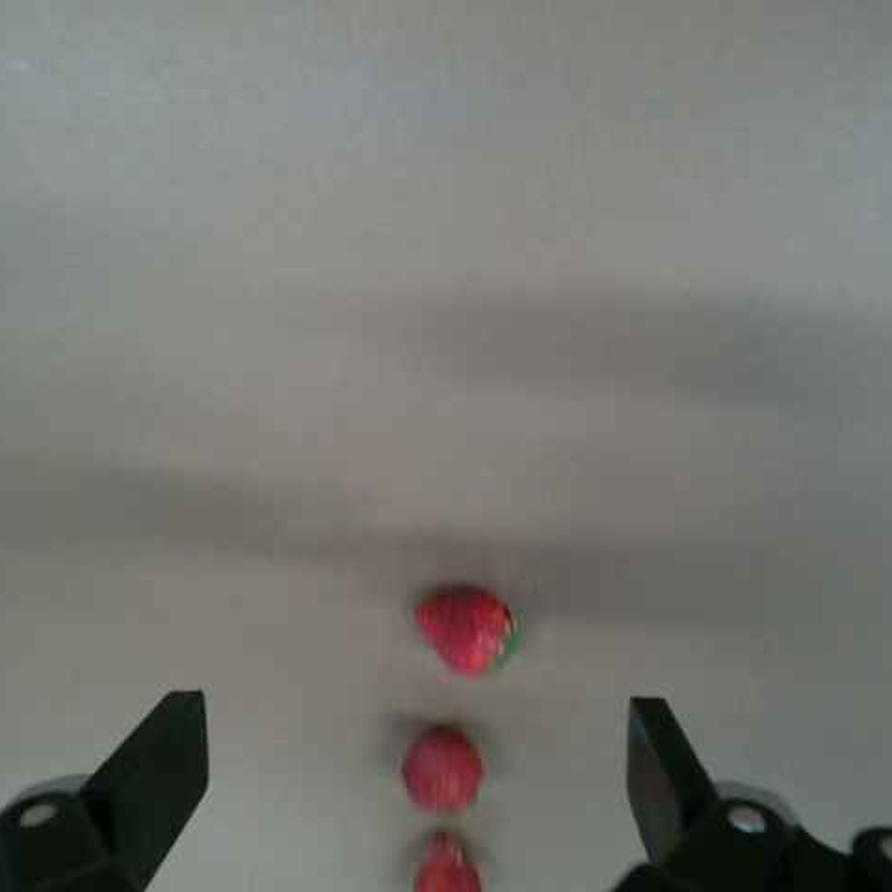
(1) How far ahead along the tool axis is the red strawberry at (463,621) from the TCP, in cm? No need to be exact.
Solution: approx. 10 centimetres
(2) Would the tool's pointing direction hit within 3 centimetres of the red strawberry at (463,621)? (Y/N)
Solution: Y
